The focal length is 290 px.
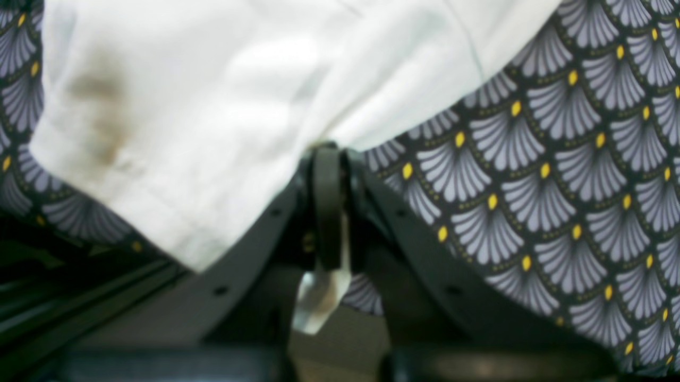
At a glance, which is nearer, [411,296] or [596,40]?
[411,296]

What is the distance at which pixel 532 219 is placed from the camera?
0.12 metres

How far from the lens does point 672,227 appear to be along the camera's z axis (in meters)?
0.12

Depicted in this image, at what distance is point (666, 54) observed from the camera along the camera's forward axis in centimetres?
12.0

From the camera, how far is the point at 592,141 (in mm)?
120

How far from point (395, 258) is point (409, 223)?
1.2 cm

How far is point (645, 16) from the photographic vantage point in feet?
0.39

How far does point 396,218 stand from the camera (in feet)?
0.26

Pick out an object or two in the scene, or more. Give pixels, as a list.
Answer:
- sleeve (175, 122)

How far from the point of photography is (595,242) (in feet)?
0.40

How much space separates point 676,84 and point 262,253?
0.18 m

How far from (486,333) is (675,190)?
145mm

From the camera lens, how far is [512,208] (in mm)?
120

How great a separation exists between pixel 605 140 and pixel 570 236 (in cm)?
4.3

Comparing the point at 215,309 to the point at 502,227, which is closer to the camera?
the point at 215,309

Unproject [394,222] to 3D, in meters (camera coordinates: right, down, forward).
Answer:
(0.015, 0.008, 0.079)

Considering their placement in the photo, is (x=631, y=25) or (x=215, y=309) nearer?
(x=215, y=309)

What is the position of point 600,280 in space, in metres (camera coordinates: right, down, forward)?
(0.110, 0.038, 0.122)
